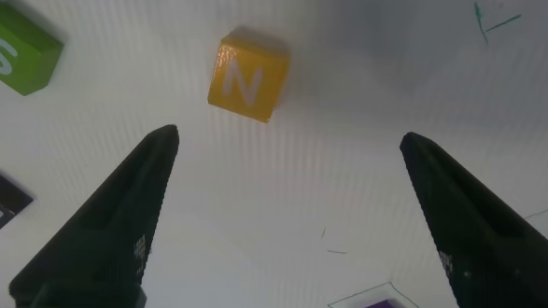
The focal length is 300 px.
Pixel (137, 20) has a depth from the camera of 13.2 cm.
Between pixel (484, 144) and pixel (23, 140), the nearer to the camera turns out to be pixel (484, 144).
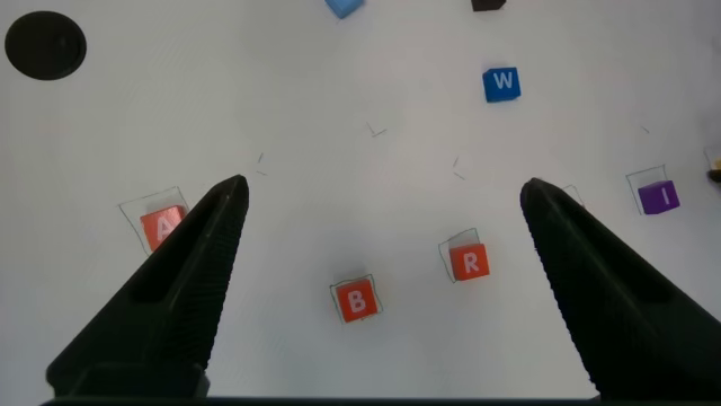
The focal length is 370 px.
Pixel (631, 175) has a depth from the camera of 39.1 cm.
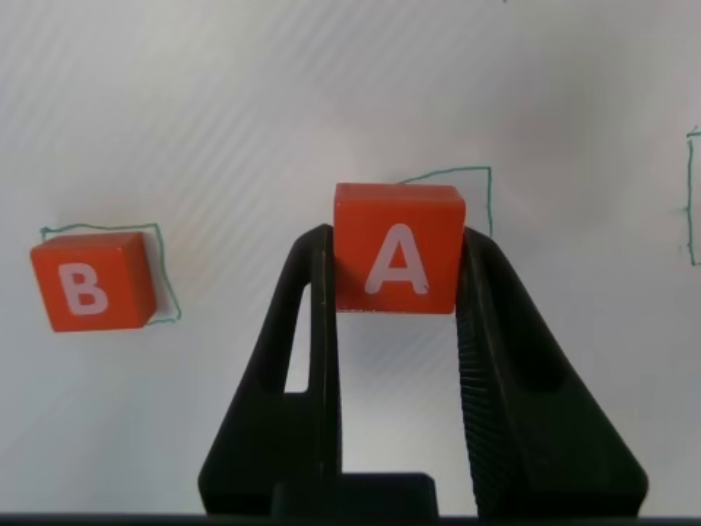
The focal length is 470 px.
Pixel (411, 66) has a depth from the camera of 14.2 cm.
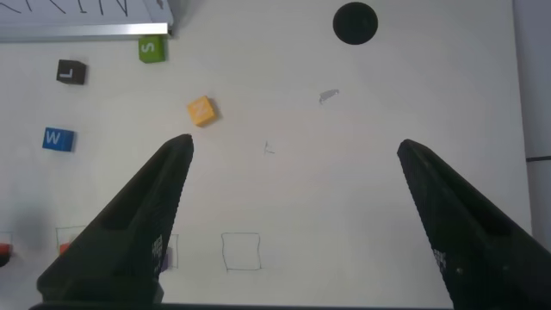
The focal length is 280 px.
Pixel (515, 37) has a depth from the camera of 35.9 cm.
